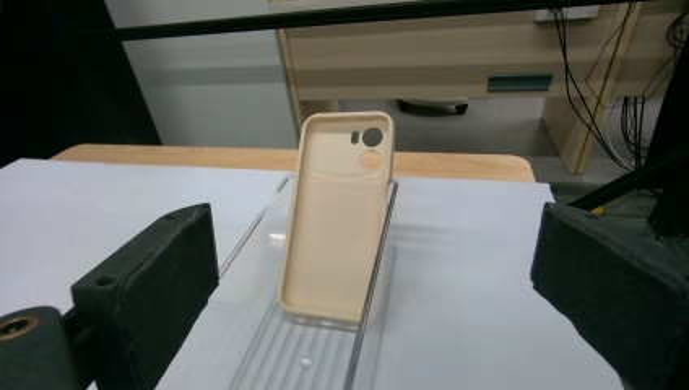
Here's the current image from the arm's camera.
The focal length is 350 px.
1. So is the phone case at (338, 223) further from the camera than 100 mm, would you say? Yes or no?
Yes
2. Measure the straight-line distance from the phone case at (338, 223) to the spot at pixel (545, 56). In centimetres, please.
125.7 cm
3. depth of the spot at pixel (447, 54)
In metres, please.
1.290 m
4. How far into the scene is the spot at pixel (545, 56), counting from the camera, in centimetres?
120.3 cm
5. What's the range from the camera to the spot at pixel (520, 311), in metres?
0.256 m
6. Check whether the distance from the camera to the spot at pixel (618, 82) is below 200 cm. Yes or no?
Yes
